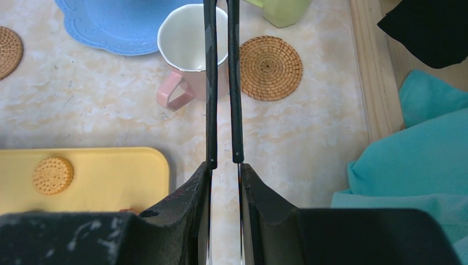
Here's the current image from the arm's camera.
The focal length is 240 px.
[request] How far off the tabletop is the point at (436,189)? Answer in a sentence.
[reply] Relative to the tabletop, the height of the point at (436,189) is 10.8 cm.
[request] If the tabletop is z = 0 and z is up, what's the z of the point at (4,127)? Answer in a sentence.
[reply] Relative to the tabletop, the height of the point at (4,127) is 0.0 cm.
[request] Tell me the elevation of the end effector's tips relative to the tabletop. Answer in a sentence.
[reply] To bring its tips level with the tabletop, the hand must descend 18.2 cm.
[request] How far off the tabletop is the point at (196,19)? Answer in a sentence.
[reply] Measured up from the tabletop, the point at (196,19) is at 10.0 cm.
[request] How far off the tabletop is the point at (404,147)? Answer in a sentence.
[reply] Relative to the tabletop, the height of the point at (404,147) is 8.4 cm.
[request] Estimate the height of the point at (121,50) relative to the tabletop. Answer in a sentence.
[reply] Measured up from the tabletop, the point at (121,50) is at 1.6 cm.
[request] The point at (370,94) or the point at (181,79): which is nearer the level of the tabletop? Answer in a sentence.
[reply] Of the point at (370,94) and the point at (181,79), the point at (370,94) is lower.
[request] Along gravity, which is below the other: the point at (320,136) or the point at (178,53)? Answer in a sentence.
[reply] The one that's lower is the point at (320,136).
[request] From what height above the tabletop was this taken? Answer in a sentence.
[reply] The camera is 33.1 cm above the tabletop.
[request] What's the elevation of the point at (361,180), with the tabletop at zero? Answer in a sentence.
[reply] Measured up from the tabletop, the point at (361,180) is at 2.5 cm.
